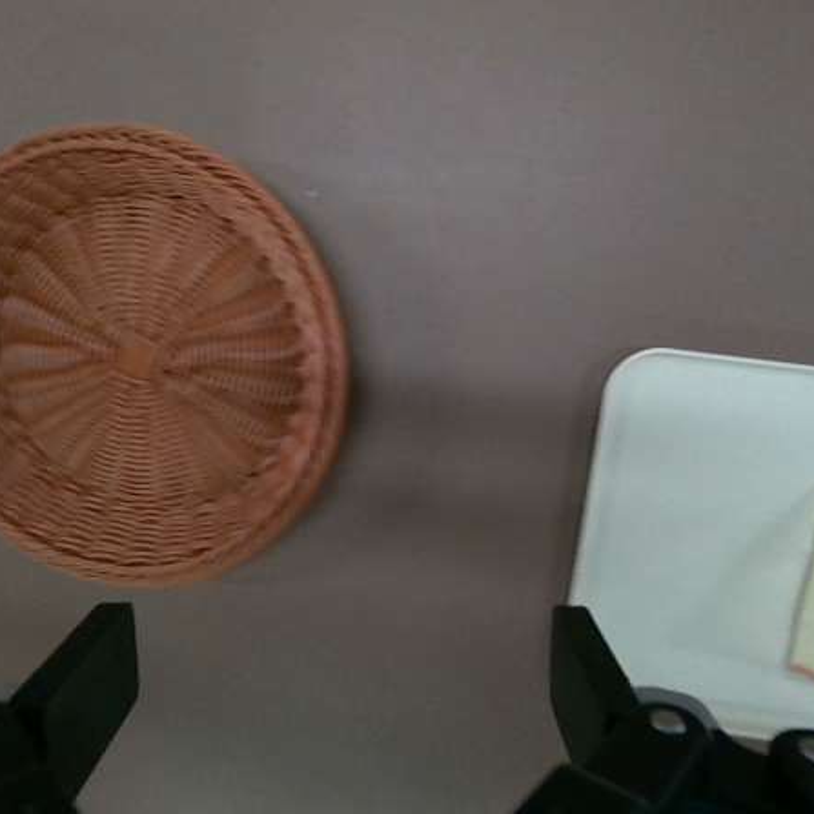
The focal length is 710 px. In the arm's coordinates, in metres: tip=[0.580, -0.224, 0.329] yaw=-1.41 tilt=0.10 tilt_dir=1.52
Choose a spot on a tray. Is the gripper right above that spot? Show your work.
Tray: at (687, 488)
Going straight down, the gripper lands at: (426, 394)
Offset right in the image ≈ 0.177 m
Offset up in the image ≈ -0.064 m
Image right, in the arm's axes = (cos(yaw), sin(yaw)) = (cos(-1.41), sin(-1.41)) = (0.160, -0.987)
Image up, in the arm's axes = (-sin(yaw), cos(yaw)) = (0.987, 0.160)
Move = offset right × image right + offset up × image up = 0.177 × (0.160, -0.987) + (-0.064) × (0.987, 0.160) = (-0.035, -0.185) m
Goal = tip + move = (0.580, -0.224) + (-0.035, -0.185) = (0.545, -0.409) m
Length of the move = √((-0.035)² + (-0.185)²) = 0.188 m
Lined up (within 0.02 m)? 0.188 ≥ 0.02, so no
